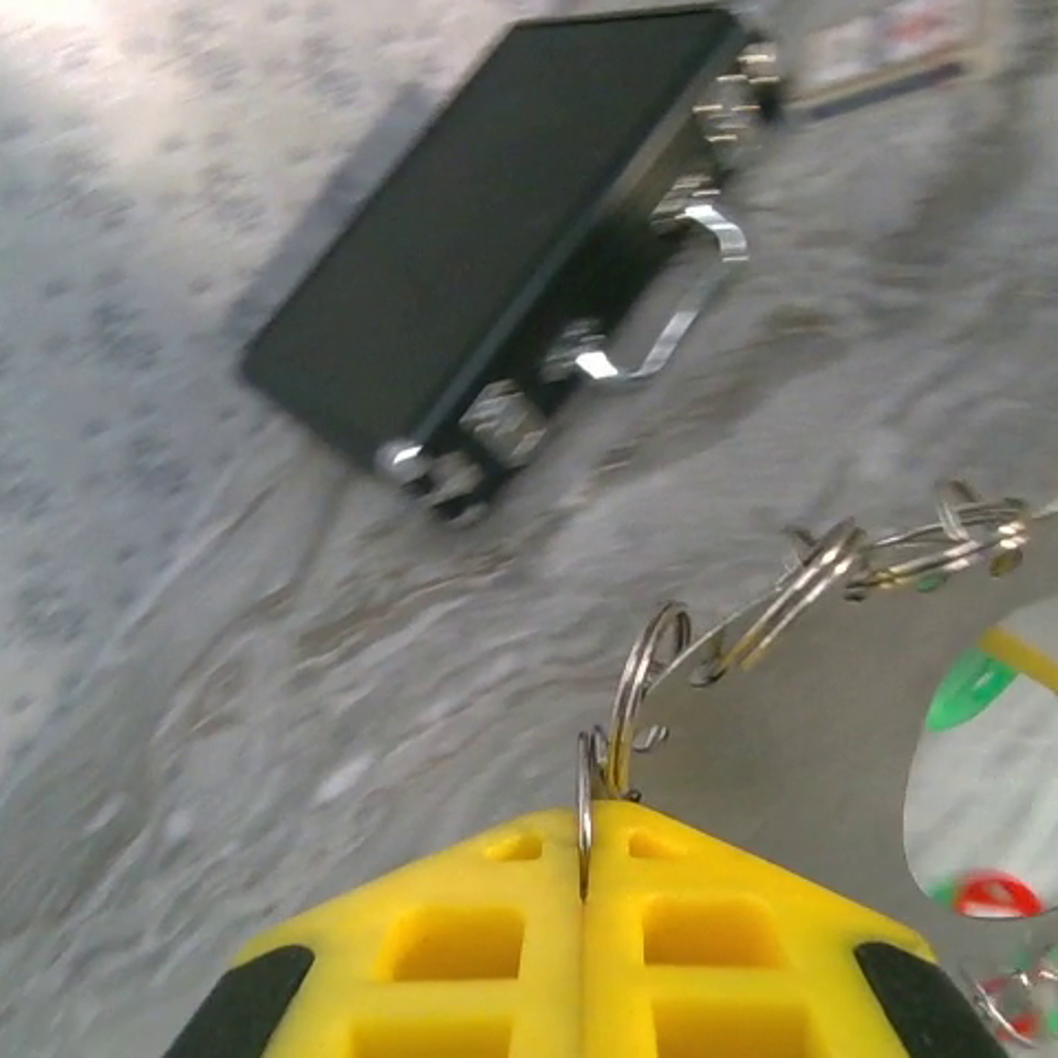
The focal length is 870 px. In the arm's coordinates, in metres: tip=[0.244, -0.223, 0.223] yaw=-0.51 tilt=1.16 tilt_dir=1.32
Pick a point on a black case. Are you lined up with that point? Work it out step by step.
Black case: at (508, 232)
Going straight down, the gripper lands at: (959, 1048)
Gap right in the image: about -0.108 m
Gap up in the image: about 0.350 m
Image right, in the arm's axes = (cos(yaw), sin(yaw)) = (cos(-0.51), sin(-0.51)) = (0.873, -0.488)
Image up, in the arm's axes = (-sin(yaw), cos(yaw)) = (0.488, 0.873)
Move = gap right * image right + gap up * image up = -0.108 * (0.873, -0.488) + 0.350 * (0.488, 0.873) = (0.077, 0.358) m
New position = tip + move = (0.244, -0.223) + (0.077, 0.358) = (0.321, 0.135) m
Distance to move = sqrt(0.077^2 + 0.358^2) = 0.366 m
Lined up (within 0.02 m)? 0.366 >= 0.02, so no
